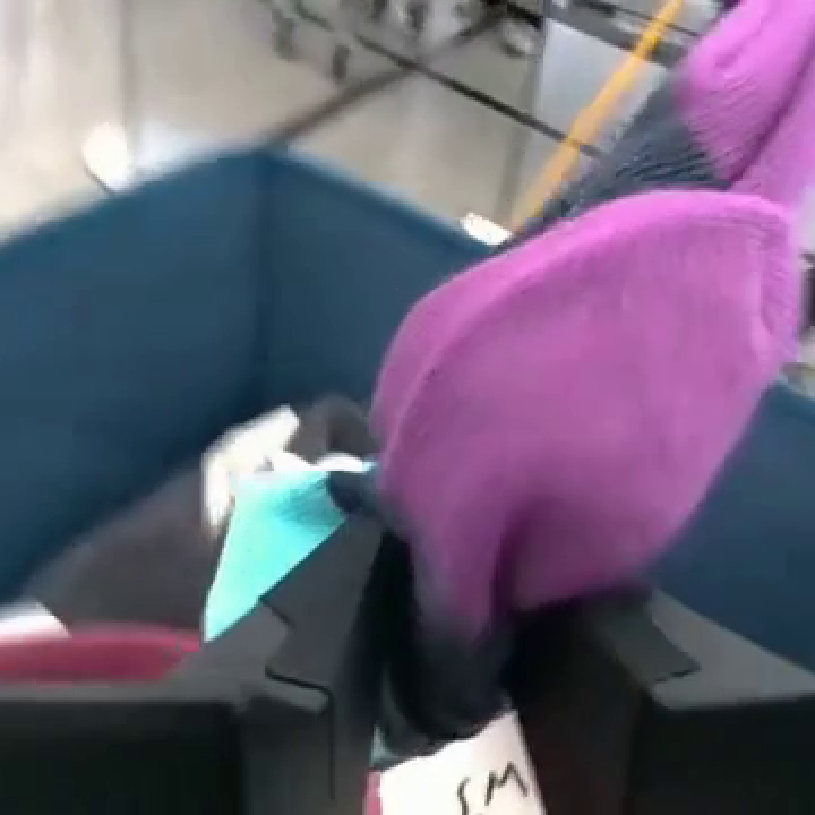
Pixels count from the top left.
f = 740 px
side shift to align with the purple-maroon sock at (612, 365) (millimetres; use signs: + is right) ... 13
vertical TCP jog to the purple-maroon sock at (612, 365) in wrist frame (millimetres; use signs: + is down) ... -36
